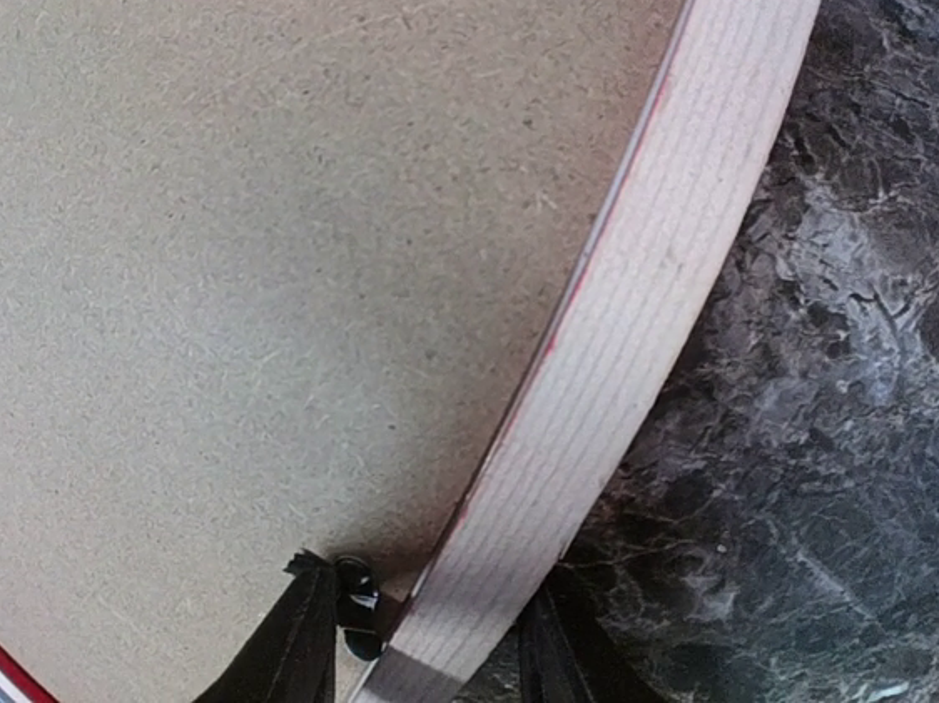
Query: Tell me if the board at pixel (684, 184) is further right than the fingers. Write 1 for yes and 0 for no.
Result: 1
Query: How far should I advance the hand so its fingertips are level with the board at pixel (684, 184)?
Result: 0.7 cm
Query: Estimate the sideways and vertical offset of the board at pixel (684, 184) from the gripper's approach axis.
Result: right: 3.4 cm, up: 7.2 cm
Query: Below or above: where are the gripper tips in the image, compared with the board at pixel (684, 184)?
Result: below
